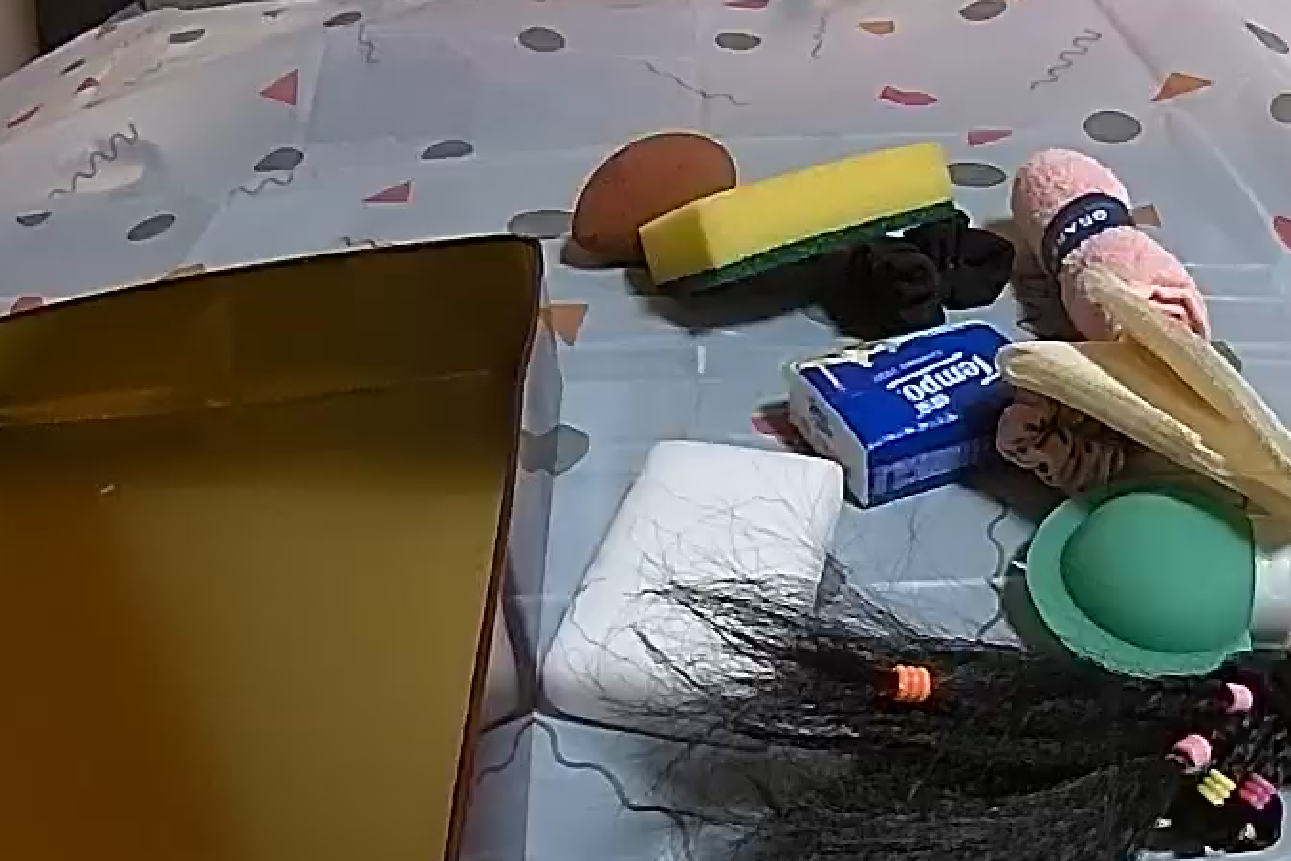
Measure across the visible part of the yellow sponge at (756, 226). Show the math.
Physical size ≈ 11.6 cm
Edges: (645, 261), (944, 169)
Size in pixels = sqrt((944 - 645)^2 + (261 - 169)^2) = 313 px
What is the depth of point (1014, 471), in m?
0.368
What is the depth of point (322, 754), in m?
0.276
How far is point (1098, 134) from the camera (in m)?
0.574
